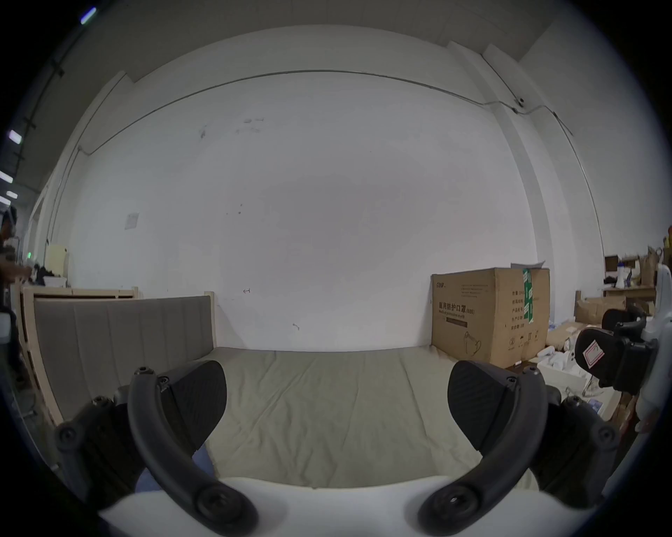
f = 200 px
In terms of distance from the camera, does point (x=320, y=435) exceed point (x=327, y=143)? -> no
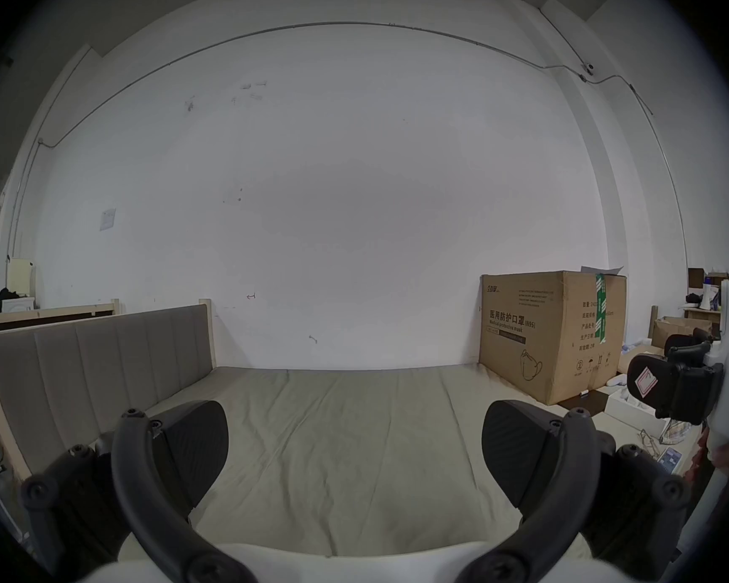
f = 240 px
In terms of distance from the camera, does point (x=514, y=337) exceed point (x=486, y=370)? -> no
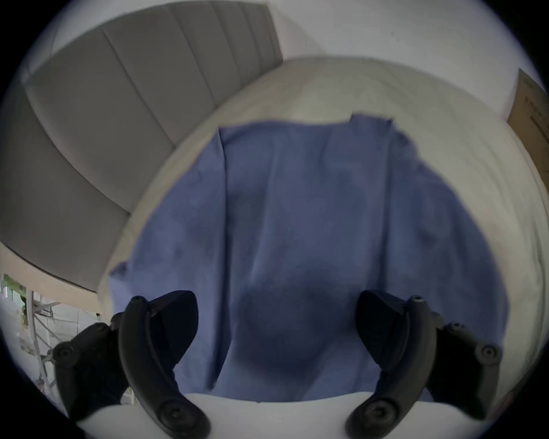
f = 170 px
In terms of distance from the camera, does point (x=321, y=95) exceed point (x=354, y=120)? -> yes
